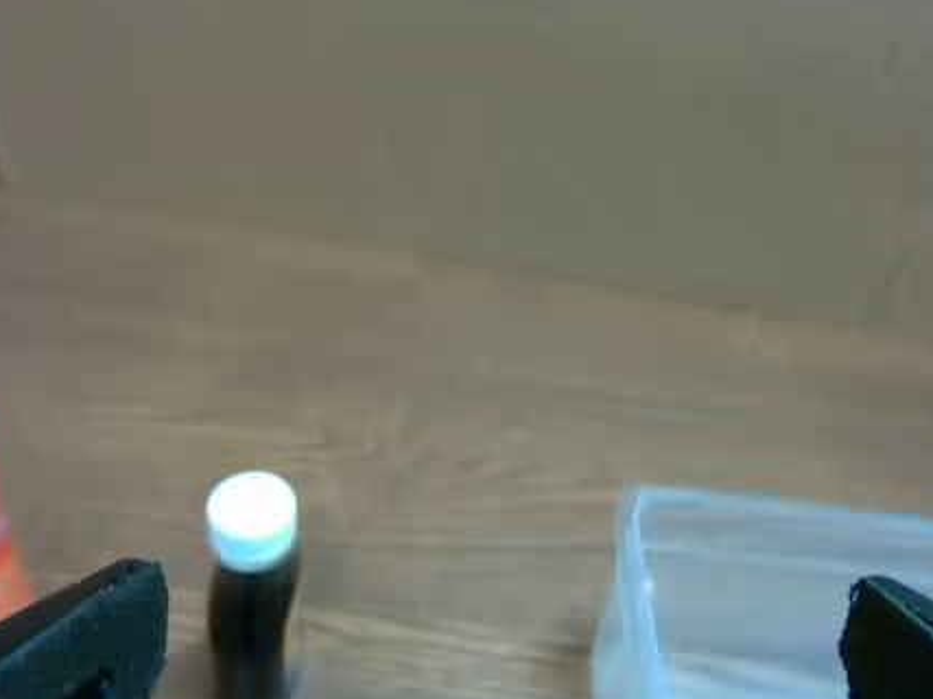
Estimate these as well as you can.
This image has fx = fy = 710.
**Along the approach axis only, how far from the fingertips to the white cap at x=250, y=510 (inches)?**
The along-axis distance from the fingertips to the white cap at x=250, y=510 works out to 4.9 inches.

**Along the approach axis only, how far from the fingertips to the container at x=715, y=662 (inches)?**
The along-axis distance from the fingertips to the container at x=715, y=662 works out to 6.9 inches.

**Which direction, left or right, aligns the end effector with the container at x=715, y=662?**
In the photo, the container at x=715, y=662 is found to the right of the gripper.

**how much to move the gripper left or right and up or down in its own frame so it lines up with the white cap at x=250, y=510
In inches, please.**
The sideways and vertical offset from the gripper's axis to the white cap at x=250, y=510 is 3.4 inches to the left and 3.3 inches down.

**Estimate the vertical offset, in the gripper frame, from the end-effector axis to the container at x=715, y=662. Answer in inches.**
The gripper's vertical error to the container at x=715, y=662, expressed in its own frame, is 8.7 inches down.

